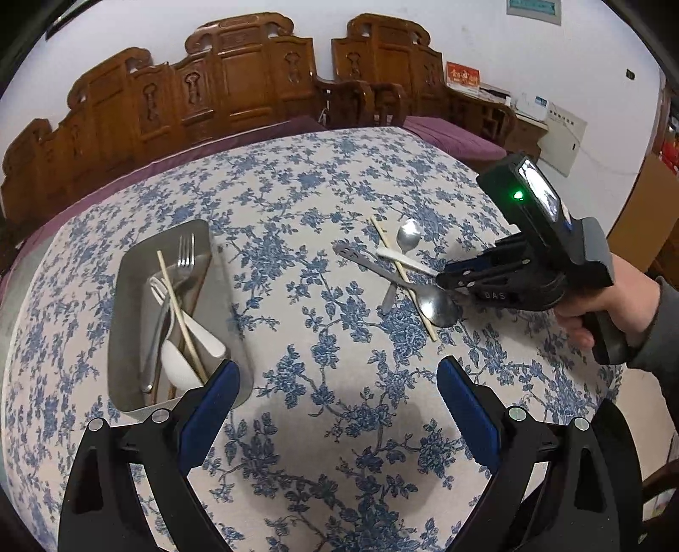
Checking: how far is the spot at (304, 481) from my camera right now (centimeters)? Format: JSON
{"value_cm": 15.4}

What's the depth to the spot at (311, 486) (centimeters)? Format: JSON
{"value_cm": 15.2}

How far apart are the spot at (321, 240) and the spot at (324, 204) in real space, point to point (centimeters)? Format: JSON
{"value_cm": 8.3}

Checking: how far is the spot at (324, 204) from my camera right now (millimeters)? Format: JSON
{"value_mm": 373}

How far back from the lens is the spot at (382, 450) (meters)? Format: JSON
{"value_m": 0.171}

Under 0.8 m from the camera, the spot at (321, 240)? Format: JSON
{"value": true}

